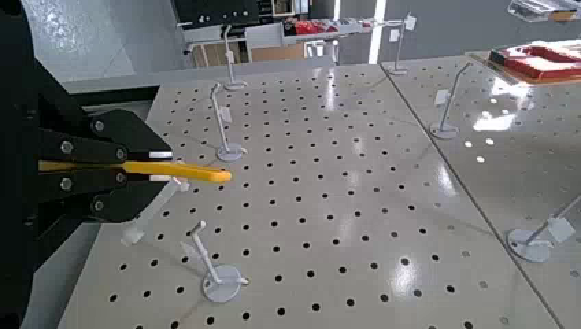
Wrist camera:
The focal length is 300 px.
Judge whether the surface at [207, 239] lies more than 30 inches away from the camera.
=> No
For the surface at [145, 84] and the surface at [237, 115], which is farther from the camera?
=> The surface at [145, 84]
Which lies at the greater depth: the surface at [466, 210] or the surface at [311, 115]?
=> The surface at [311, 115]
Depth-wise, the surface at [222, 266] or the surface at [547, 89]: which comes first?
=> The surface at [222, 266]
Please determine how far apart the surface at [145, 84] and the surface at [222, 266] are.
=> ~16.4 inches
